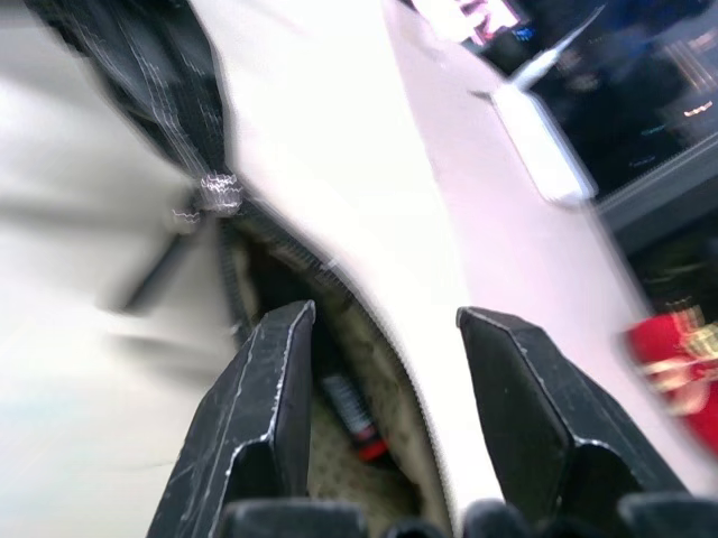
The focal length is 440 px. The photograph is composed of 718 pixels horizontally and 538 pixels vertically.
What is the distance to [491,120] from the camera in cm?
67.5

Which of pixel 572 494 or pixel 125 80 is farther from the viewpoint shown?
pixel 125 80

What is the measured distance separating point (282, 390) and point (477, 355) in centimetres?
4.4

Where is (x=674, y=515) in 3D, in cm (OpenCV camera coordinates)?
(3.5, 2.7, 4.8)

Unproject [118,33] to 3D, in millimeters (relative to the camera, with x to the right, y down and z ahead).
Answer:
(-59, -60, 110)

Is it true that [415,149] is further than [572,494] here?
Yes

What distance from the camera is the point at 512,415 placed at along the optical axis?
0.073 m

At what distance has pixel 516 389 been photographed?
7.2 centimetres

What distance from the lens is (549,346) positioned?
75 mm

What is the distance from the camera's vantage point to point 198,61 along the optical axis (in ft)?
0.390

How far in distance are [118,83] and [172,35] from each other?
0.069 ft

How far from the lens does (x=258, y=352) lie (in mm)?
72

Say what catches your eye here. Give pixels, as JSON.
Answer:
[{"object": "red marker", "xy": [352, 411]}]

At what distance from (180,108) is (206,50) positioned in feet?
0.069

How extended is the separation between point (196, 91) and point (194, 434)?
0.092 m

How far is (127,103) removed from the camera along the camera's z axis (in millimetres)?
111

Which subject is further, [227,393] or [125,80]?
[125,80]

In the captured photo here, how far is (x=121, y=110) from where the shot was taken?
0.373 ft
